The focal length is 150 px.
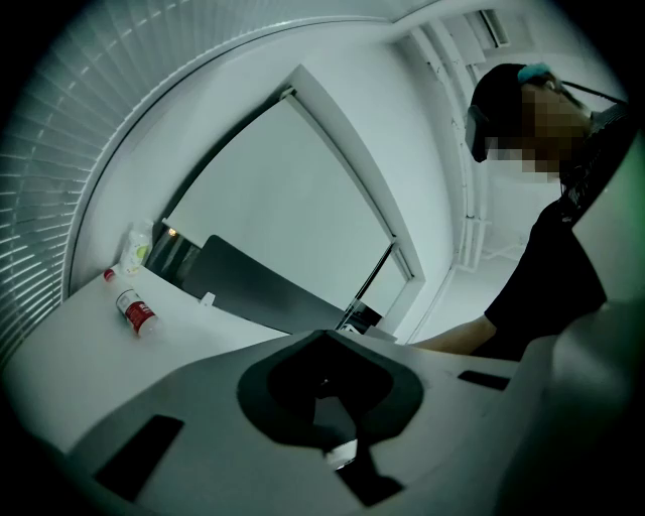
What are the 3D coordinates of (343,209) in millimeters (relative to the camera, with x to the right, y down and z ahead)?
(123, -292, 889)

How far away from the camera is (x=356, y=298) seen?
1270 millimetres

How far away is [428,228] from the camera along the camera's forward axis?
1.31 m

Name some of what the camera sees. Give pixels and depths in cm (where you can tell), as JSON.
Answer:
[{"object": "dark panel", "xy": [251, 288], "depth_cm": 56.8}, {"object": "red-labelled bottle", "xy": [134, 310]}, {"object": "white bottle", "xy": [136, 247]}]

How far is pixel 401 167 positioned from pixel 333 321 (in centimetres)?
107.9

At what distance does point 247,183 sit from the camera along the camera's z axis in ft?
1.92

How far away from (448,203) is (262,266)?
220.5 cm

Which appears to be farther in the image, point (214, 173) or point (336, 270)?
point (336, 270)

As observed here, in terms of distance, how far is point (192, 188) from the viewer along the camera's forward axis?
473mm

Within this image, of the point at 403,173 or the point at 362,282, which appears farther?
the point at 362,282

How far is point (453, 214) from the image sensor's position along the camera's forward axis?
5.728ft

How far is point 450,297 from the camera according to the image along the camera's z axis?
229.4cm

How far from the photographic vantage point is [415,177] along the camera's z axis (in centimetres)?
98.0

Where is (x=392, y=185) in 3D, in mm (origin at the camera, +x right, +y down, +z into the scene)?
(433, -446, 849)

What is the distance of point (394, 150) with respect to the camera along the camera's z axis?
0.78m

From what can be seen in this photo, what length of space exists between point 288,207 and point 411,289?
1732 millimetres

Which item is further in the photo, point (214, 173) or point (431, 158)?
point (431, 158)

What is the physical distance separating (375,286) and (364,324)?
589 millimetres
